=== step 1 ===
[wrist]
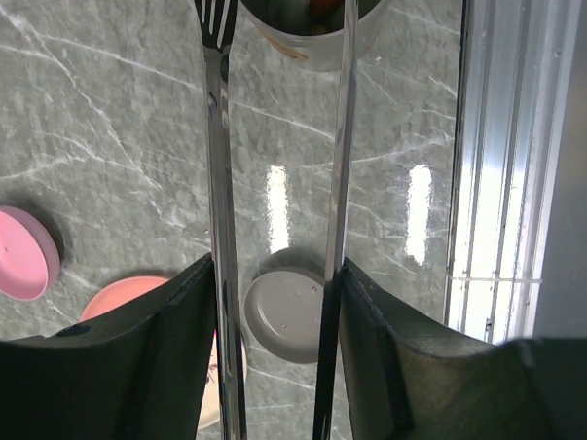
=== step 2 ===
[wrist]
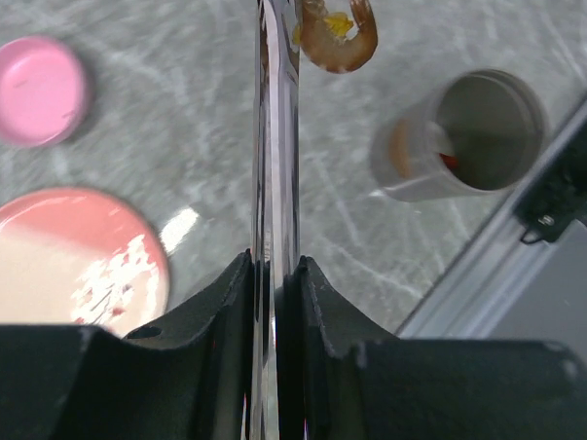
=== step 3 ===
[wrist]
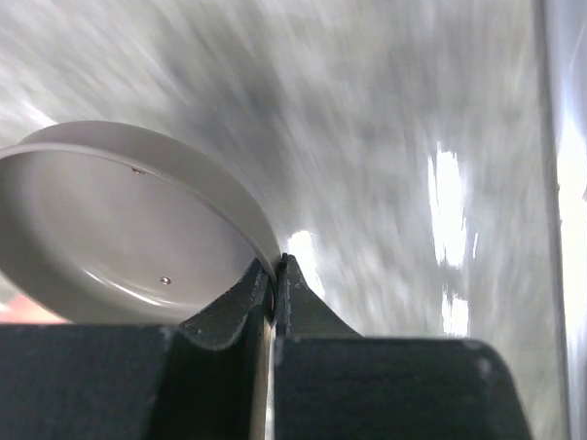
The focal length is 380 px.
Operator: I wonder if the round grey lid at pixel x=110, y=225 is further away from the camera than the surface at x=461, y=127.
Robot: no
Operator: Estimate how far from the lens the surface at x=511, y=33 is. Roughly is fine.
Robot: 22 centimetres
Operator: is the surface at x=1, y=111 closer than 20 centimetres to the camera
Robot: no
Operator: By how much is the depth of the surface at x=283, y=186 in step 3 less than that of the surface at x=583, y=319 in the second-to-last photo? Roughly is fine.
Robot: 24 centimetres
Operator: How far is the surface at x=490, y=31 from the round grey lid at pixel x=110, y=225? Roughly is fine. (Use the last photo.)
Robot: 23 centimetres
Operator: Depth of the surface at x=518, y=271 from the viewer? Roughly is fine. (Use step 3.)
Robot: 24 centimetres
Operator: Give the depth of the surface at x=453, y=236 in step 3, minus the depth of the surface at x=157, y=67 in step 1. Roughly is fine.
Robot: -13 centimetres
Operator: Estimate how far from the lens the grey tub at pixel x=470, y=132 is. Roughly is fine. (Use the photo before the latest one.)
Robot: 41 centimetres
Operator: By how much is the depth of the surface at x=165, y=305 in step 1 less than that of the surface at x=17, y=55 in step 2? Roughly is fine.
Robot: 30 centimetres
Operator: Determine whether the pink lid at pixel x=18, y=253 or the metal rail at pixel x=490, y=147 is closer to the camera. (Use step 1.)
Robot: the metal rail
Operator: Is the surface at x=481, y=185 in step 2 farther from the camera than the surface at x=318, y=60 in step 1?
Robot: yes
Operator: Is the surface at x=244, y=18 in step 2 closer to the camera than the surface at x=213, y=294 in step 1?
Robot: no
